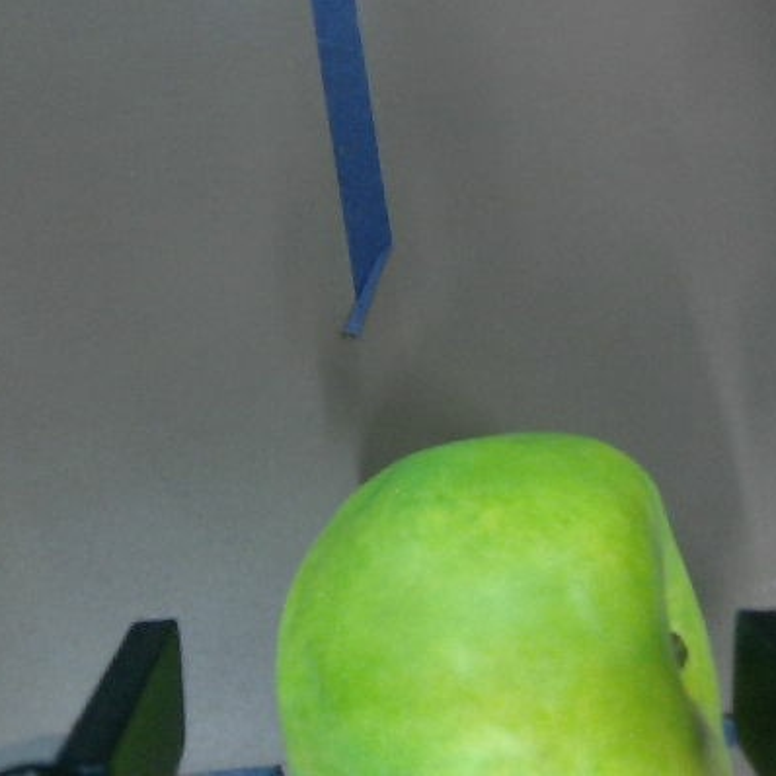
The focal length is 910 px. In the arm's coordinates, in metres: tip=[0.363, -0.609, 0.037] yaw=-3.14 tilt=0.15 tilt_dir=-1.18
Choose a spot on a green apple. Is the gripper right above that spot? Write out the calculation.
Green apple: at (490, 619)
Going straight down, the gripper lands at: (450, 634)
Gap right in the image ≈ 0.006 m
Gap up in the image ≈ 0.009 m
Image right, in the arm's axes = (cos(yaw), sin(yaw)) = (cos(-3.14), sin(-3.14)) = (-1.000, -0.002)
Image up, in the arm's axes = (-sin(yaw), cos(yaw)) = (0.002, -1.000)
Move = gap right × image right + gap up × image up = 0.006 × (-1.000, -0.002) + 0.009 × (0.002, -1.000) = (-0.006, -0.009) m
Goal = tip + move = (0.363, -0.609) + (-0.006, -0.009) = (0.357, -0.618) m
Length of the move = √((-0.006)² + (-0.009)²) = 0.011 m
Lined up (within 0.02 m)? 0.011 < 0.02, so yes
